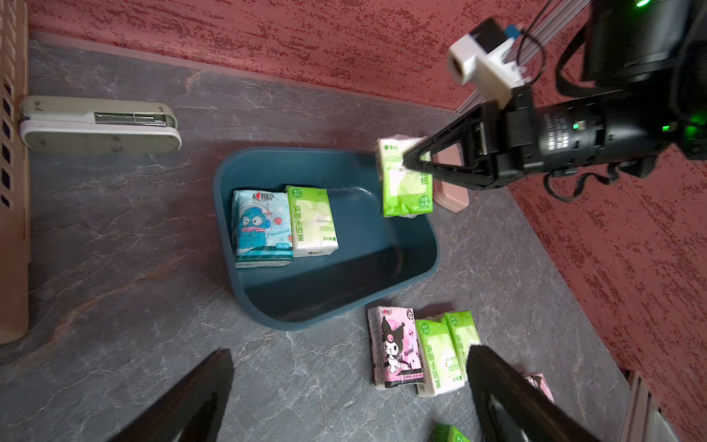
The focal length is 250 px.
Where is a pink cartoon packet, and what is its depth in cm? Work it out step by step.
Position in the image: (391, 321)
Opposite edges: (372, 349), (417, 342)
Size in pixels = √((417 - 372)² + (349 - 342)²) = 46 px
Physical size ≈ 5.1 cm
Depth = focal length × physical size / size in pixels = 250 × 5.1 / 46 = 27.7 cm
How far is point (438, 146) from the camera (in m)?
0.246
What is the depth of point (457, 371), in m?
0.290
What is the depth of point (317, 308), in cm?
26.4
